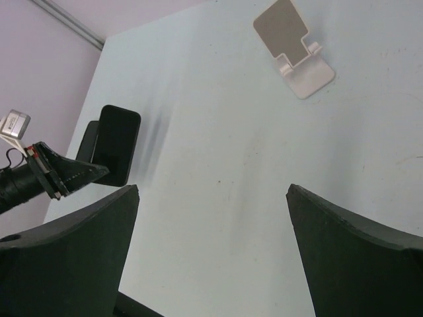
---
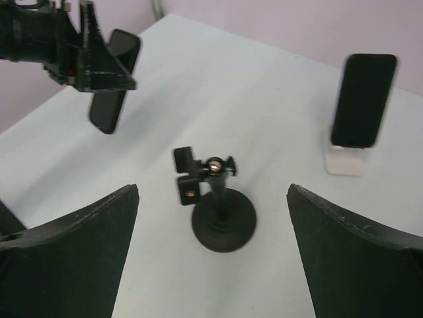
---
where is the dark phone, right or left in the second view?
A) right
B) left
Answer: A
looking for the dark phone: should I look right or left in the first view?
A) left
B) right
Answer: A
